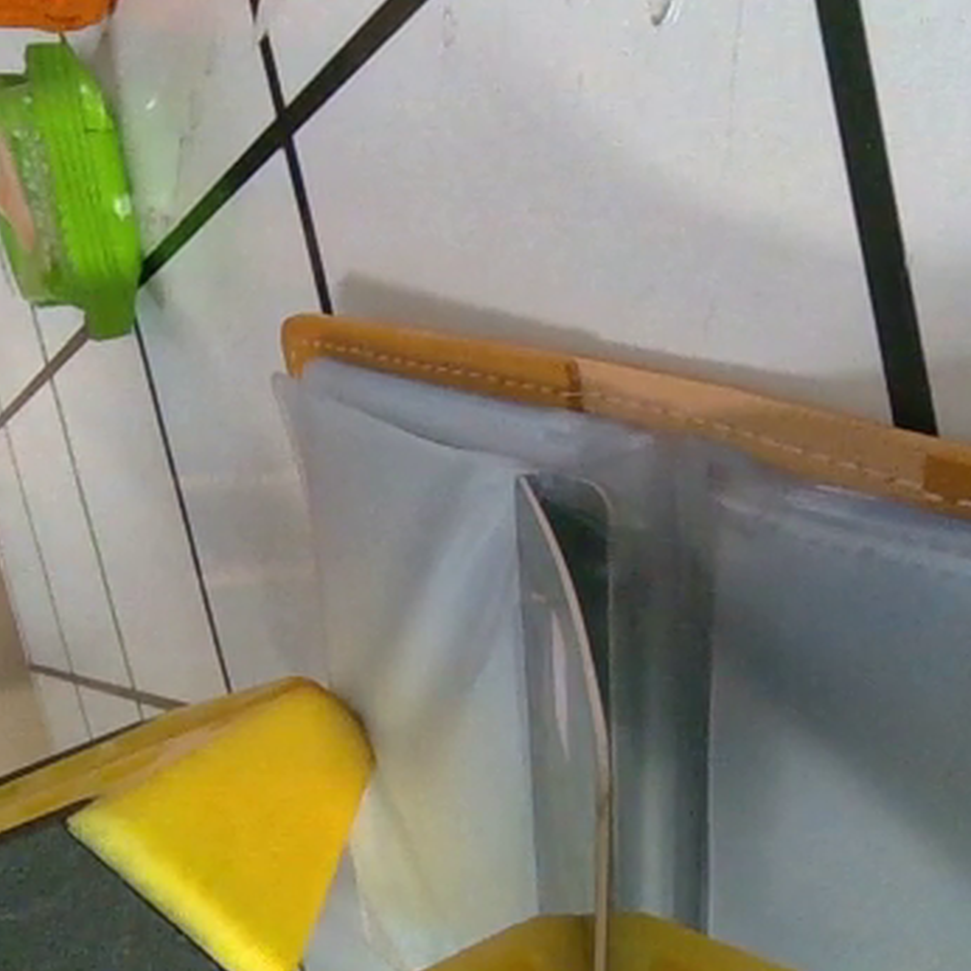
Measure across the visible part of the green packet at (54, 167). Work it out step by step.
Physical span ≈ 5.2 cm
Endpoints: (25, 53), (97, 335)
Span in pixels = √((97 − 25)² + (335 − 53)²) = 291 px
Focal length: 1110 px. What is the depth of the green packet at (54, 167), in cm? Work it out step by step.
Depth = focal length × physical span / span in pixels = 1110 × 5.2 / 291 = 19.8 cm
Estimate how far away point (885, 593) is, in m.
0.086
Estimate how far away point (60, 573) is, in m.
0.391
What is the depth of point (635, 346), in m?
0.110
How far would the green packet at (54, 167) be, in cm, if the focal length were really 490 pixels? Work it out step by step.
Depth = focal length × physical span / span in pixels = 490 × 5.2 / 291 = 8.8 cm
